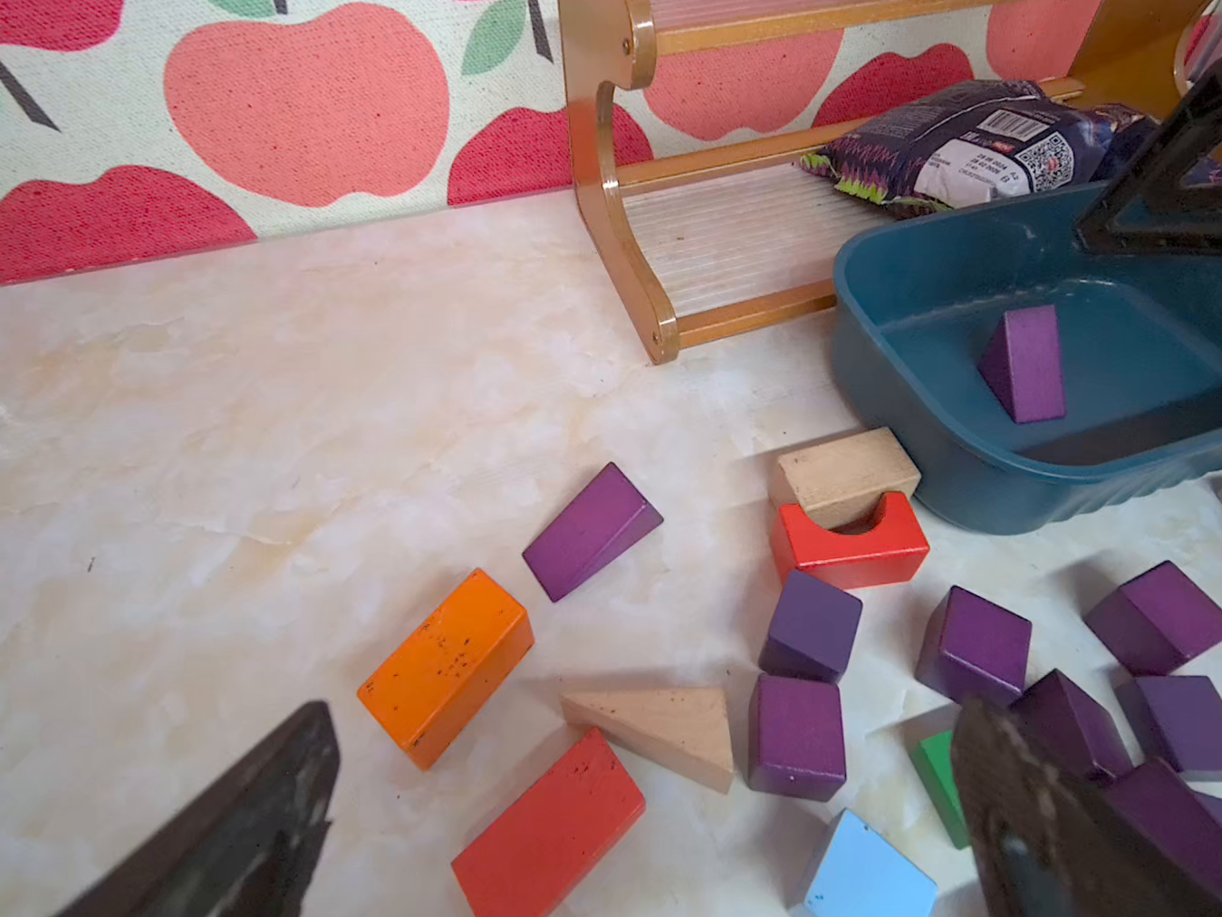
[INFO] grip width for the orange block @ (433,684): 37 millimeters
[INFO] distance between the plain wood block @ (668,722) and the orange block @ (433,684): 86 millimeters
